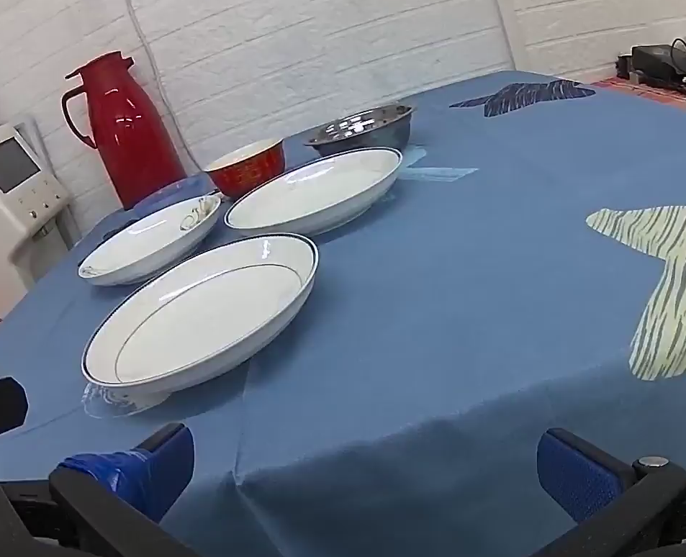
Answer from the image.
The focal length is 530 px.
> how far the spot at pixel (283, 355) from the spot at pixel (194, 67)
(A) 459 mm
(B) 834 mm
(B)
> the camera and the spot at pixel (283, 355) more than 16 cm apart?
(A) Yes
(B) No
(A)
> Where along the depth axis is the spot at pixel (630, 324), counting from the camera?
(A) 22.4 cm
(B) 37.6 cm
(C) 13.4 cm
(A)
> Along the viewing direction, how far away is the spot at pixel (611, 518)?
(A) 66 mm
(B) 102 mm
(A)
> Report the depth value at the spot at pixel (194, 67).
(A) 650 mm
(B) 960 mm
(B)
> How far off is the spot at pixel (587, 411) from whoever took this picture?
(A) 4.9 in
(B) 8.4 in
(B)
